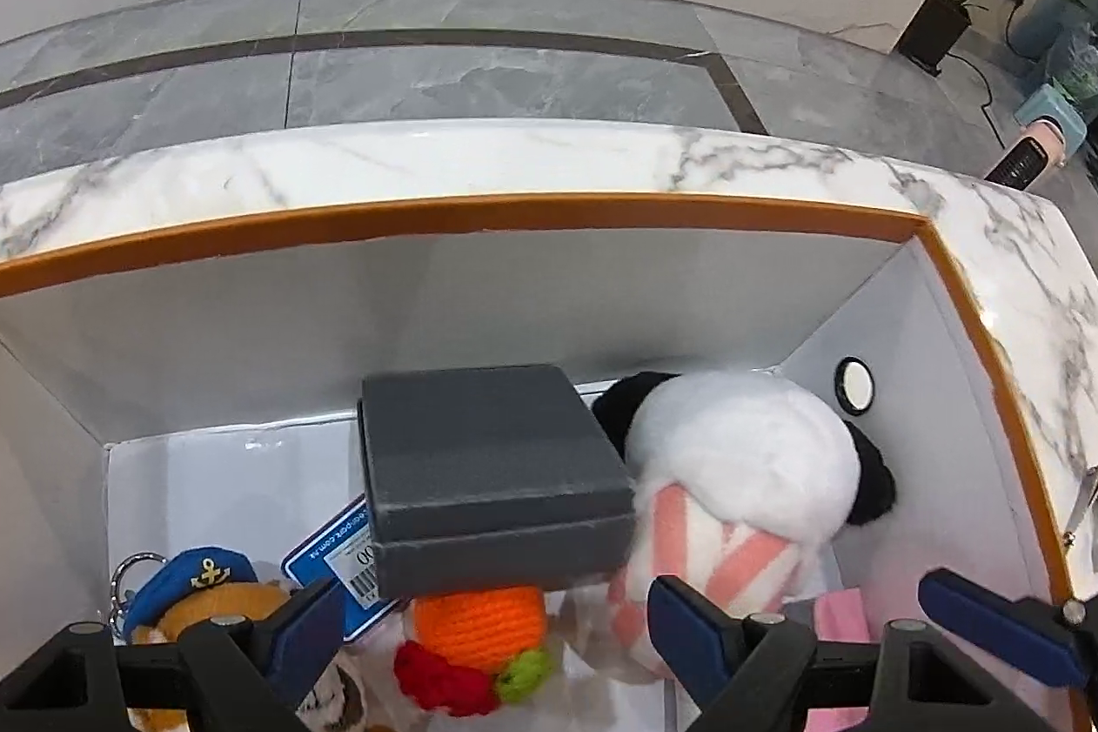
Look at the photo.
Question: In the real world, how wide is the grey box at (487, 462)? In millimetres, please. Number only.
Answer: 69

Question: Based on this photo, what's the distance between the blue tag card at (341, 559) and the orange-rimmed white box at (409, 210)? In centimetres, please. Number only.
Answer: 12.2

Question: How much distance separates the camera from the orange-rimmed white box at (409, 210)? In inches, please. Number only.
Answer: 5.3

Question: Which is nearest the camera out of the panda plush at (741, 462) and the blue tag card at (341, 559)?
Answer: panda plush

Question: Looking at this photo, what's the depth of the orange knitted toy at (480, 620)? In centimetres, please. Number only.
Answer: 17.6

